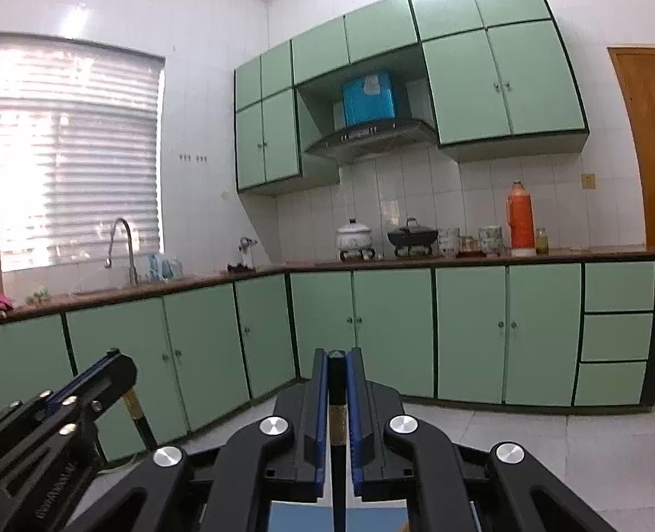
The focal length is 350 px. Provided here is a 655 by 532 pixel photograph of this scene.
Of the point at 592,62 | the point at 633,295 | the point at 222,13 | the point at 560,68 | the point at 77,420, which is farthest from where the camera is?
the point at 222,13

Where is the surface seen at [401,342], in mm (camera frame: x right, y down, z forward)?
(393, 407, 1772)

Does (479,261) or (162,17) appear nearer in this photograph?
(479,261)

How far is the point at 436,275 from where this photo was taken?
1.62 m

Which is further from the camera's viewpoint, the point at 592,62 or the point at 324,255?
the point at 324,255

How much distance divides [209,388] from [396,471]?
1781 mm

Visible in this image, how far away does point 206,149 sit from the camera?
7.618 ft

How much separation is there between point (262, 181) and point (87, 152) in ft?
4.05

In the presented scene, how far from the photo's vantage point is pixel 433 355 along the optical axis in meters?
1.67

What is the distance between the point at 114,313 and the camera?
1.26 metres

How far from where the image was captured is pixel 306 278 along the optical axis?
2102mm

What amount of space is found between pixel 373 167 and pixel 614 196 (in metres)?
1.64

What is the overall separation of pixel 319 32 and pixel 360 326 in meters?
1.94

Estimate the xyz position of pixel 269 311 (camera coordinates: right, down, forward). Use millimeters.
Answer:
(-350, 273, 2053)

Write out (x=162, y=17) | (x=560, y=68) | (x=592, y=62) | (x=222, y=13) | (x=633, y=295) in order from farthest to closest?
(x=222, y=13), (x=162, y=17), (x=592, y=62), (x=560, y=68), (x=633, y=295)

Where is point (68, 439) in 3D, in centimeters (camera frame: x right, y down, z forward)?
(-8.4, 5.5, 7.7)

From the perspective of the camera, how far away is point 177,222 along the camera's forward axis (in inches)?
83.27

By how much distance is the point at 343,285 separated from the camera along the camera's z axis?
76.60 inches

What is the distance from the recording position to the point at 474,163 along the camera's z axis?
195.4cm

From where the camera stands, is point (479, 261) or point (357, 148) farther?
point (357, 148)

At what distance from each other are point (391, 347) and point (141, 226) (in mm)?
1642

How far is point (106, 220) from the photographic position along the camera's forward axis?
1.71m

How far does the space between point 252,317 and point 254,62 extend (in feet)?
6.34
